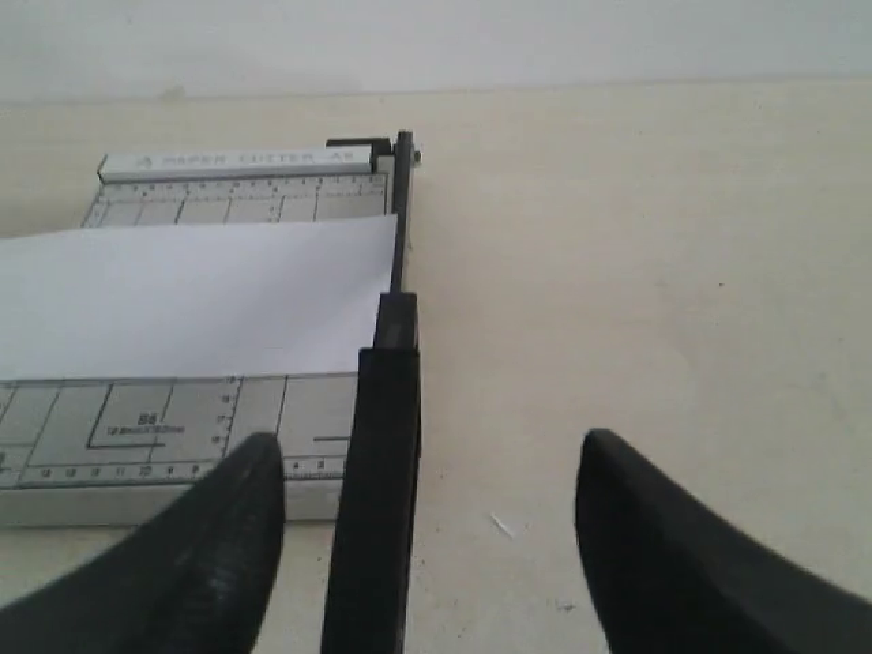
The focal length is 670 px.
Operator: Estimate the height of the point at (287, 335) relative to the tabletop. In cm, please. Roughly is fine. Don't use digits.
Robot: four centimetres
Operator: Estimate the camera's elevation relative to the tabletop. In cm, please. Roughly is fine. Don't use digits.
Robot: twenty-seven centimetres
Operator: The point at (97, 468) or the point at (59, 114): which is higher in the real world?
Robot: the point at (97, 468)
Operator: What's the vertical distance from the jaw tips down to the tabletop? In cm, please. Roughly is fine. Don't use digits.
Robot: sixteen centimetres
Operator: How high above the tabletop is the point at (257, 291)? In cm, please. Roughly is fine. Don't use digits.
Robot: four centimetres
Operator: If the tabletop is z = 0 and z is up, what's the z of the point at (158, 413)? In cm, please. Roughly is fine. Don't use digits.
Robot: four centimetres
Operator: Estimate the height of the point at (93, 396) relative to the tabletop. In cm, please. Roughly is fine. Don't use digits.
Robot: four centimetres
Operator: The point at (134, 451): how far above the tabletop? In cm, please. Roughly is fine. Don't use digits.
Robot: four centimetres
